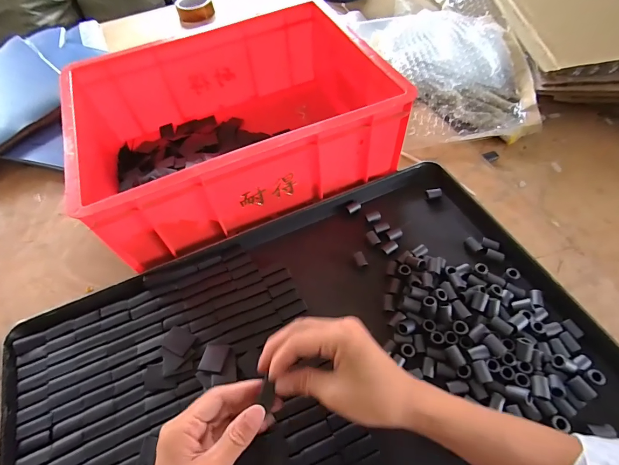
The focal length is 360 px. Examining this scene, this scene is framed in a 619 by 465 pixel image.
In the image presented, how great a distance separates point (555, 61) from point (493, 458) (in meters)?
0.549

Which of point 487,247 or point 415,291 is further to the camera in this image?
point 487,247

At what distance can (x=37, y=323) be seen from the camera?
41.1cm

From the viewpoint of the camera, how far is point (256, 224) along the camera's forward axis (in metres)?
0.473

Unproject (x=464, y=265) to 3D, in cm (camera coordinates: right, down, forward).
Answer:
(18.3, 3.9, 42.6)

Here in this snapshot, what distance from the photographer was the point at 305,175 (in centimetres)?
44.7

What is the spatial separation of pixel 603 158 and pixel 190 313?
60.6 cm

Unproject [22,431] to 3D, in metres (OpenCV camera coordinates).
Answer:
(-0.284, 0.197, 0.355)

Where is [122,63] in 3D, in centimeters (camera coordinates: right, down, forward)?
(-27.6, -24.8, 51.8)

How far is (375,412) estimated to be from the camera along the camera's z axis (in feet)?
0.888

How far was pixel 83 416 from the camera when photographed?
1.181 feet

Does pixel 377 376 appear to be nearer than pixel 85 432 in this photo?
Yes

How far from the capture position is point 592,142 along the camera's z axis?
0.538 meters

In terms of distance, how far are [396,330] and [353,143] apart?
8.83 inches

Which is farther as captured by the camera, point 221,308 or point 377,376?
point 221,308

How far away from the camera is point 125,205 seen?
36.0 cm

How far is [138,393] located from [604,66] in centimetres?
74.6

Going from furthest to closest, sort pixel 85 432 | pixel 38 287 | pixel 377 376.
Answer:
1. pixel 38 287
2. pixel 85 432
3. pixel 377 376

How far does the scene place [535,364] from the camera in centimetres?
35.9

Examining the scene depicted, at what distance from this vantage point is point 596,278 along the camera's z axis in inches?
16.57

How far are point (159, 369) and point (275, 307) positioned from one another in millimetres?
137

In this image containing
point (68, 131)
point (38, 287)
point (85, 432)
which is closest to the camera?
point (85, 432)

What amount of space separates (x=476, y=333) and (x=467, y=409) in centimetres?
11.8
